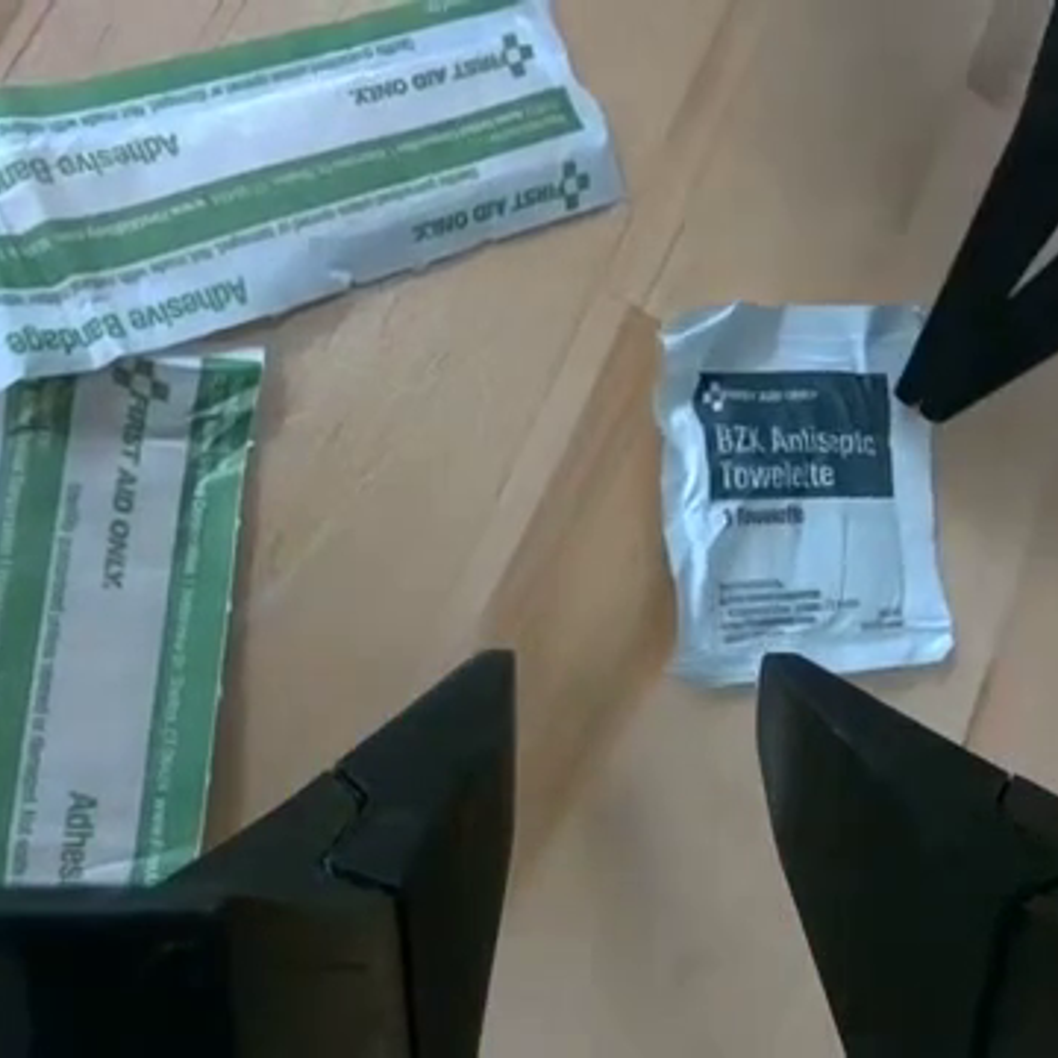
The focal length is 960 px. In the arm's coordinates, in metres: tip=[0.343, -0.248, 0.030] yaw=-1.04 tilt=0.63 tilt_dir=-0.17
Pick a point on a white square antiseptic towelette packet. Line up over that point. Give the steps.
White square antiseptic towelette packet: at (809, 530)
Going straight down, the gripper lands at: (554, 694)
Gap right in the picture ≈ 0.037 m
Gap up in the picture ≈ 0.024 m
Picture right, in the arm's axes = (cos(yaw), sin(yaw)) = (cos(-1.04), sin(-1.04)) = (0.506, -0.862)
Picture up, in the arm's axes = (-sin(yaw), cos(yaw)) = (0.862, 0.506)
Move = gap right * picture right + gap up * picture up = 0.037 * (0.506, -0.862) + 0.024 * (0.862, 0.506) = (0.039, -0.020) m
Goal = tip + move = (0.343, -0.248) + (0.039, -0.020) = (0.382, -0.268) m
Length of the move = sqrt(0.039^2 + (-0.020)^2) = 0.044 m
Lined up already (within 0.02 m)? 0.044 >= 0.02, so no
